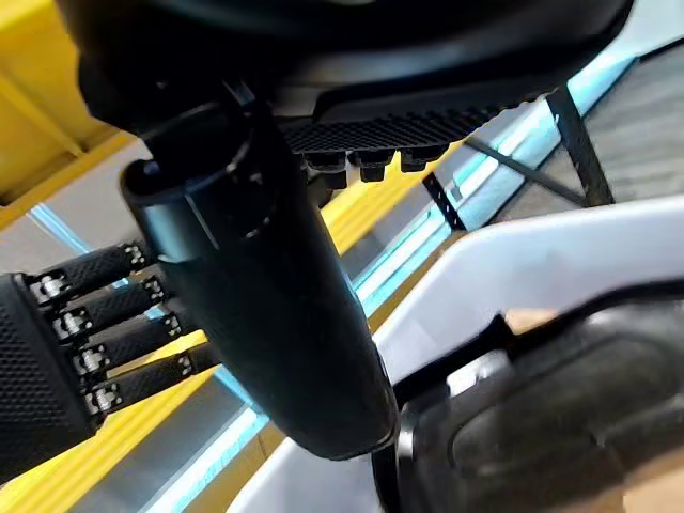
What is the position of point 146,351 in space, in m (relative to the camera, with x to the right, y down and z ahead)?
(-0.103, 0.047, 0.171)

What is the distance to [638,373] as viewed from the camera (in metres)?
0.215

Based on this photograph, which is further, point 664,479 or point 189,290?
point 664,479

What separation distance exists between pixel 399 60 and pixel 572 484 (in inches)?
10.16

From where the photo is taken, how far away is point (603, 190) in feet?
2.314

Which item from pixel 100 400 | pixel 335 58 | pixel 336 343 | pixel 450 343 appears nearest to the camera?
pixel 335 58

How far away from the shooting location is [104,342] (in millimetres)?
163

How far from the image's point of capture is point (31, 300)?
15.5 cm

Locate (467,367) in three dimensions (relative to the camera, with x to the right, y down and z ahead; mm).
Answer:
(118, 97, 302)

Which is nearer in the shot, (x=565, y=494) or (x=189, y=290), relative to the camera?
(x=189, y=290)

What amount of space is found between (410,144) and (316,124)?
2.6 cm

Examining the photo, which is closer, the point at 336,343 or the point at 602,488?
the point at 336,343

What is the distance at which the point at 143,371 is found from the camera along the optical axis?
16.8 cm

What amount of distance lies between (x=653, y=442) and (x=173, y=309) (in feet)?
0.951

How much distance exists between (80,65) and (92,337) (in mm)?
159

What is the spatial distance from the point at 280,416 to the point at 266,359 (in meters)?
0.020

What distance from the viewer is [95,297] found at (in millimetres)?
166

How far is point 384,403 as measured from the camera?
8.9cm

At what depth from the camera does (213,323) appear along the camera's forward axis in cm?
6.5

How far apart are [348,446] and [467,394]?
0.234m

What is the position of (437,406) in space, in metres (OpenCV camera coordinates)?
(0.087, 0.130, 0.292)

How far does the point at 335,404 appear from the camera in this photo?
79mm

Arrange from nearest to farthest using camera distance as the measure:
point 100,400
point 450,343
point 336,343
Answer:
point 336,343 < point 100,400 < point 450,343
